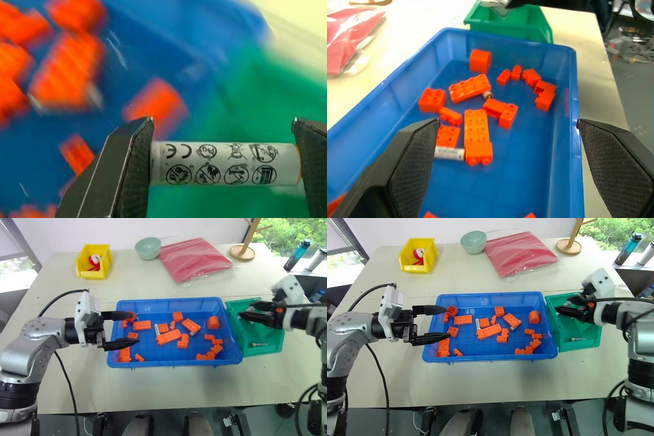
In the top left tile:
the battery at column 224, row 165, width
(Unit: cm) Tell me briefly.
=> 1.3 centimeters
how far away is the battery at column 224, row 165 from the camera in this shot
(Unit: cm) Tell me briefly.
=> The battery at column 224, row 165 sits about 9.4 centimeters away.
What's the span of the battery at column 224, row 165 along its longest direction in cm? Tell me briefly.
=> It's about 4.6 centimeters long.
